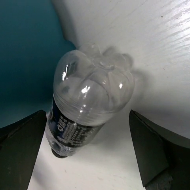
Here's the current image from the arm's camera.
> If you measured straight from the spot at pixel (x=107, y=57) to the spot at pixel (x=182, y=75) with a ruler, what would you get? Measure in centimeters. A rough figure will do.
I'd say 7 cm.
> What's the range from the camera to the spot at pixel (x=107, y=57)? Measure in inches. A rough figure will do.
6 in.
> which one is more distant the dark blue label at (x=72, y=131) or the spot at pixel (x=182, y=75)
The dark blue label at (x=72, y=131) lies farther out.
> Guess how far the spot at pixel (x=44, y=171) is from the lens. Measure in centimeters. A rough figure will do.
About 38 cm.
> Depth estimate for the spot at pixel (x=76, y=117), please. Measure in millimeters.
Close to 120 mm.
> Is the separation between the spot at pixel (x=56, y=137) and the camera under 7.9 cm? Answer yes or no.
no
